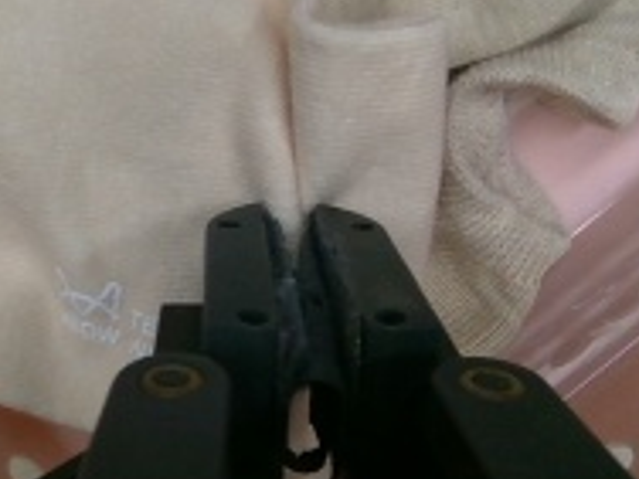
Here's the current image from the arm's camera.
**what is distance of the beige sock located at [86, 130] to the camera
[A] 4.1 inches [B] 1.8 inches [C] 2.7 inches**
[A]

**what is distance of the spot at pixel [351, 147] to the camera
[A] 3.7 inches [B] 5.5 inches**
[A]

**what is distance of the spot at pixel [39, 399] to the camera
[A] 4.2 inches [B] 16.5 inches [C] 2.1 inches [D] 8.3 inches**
[A]

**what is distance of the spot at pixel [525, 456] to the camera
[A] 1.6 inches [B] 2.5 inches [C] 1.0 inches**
[B]

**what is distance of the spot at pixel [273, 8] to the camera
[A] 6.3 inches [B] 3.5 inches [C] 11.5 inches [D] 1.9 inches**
[B]

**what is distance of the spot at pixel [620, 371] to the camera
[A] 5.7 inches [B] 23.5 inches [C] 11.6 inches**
[A]

